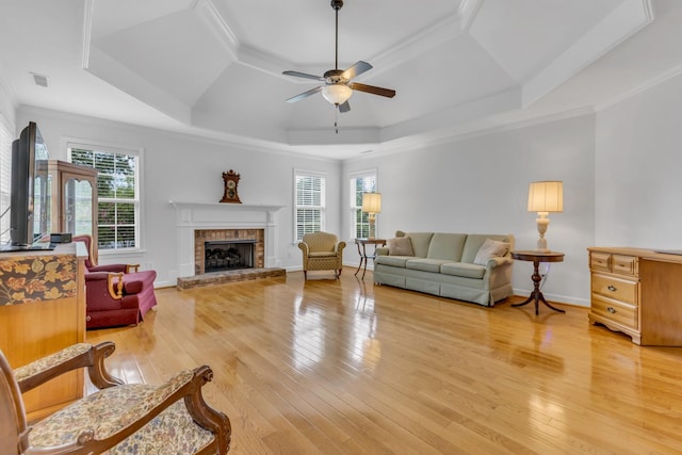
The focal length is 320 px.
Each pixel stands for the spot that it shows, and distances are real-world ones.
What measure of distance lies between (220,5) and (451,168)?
14.5 ft

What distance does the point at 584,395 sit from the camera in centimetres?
220

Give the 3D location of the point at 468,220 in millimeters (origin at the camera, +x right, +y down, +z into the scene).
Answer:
(2296, -135, 5789)

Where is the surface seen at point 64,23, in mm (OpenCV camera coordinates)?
(-2259, -1663, 2623)

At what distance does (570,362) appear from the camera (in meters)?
2.72

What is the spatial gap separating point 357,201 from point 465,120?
3.41m

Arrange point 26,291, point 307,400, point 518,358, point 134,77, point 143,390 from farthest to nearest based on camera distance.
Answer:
point 134,77 > point 518,358 > point 307,400 > point 26,291 > point 143,390

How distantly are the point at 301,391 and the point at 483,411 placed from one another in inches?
47.5

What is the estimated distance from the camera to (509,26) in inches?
142

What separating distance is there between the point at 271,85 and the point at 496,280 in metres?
4.69

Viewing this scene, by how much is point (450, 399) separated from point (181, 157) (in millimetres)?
5761

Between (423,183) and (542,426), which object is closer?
(542,426)

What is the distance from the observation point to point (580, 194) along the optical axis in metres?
4.52

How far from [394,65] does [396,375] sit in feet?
14.0

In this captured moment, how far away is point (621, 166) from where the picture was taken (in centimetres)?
402

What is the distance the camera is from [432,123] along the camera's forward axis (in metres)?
5.65

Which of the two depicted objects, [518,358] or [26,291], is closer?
[26,291]

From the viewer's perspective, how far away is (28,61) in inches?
127

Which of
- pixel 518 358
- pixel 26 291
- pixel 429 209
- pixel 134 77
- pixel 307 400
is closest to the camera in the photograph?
pixel 26 291

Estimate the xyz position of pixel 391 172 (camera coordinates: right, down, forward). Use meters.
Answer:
(1.12, -1.23, 7.12)

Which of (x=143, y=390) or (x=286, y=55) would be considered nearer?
(x=143, y=390)

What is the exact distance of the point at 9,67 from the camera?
11.0ft

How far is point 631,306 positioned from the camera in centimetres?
320
